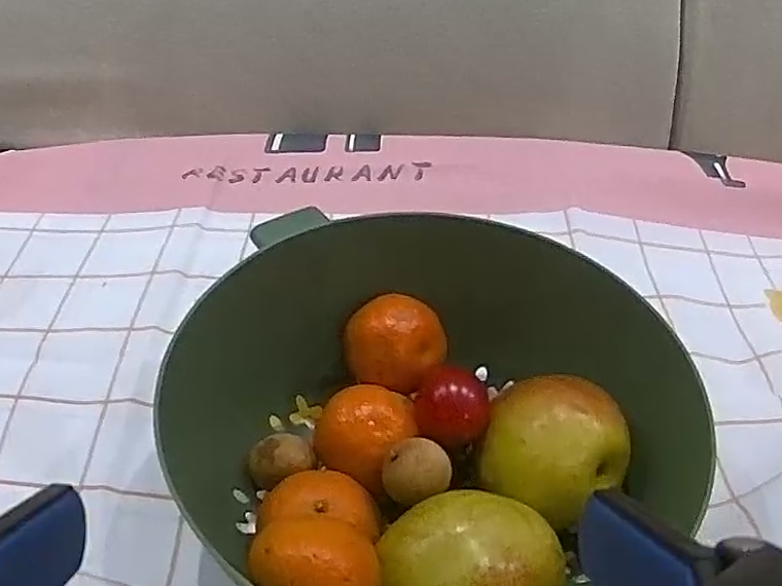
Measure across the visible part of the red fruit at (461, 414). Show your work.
Real size ~ 3.1 cm
Opposite edges: (419, 387), (484, 430)
Size in pixels = sqrt((484 - 419)**2 + (430 - 387)**2) = 78 px
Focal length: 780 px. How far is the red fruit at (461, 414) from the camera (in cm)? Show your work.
Distance = focal length * real size / size in pixels = 780 * 3.1 / 78 = 31.0 cm
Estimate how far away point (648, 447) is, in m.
0.28
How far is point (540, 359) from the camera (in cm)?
33.4
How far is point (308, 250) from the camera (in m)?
0.32
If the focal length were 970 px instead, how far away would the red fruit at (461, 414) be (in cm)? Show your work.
Distance = focal length * real size / size in pixels = 970 * 3.1 / 78 = 38.6 cm
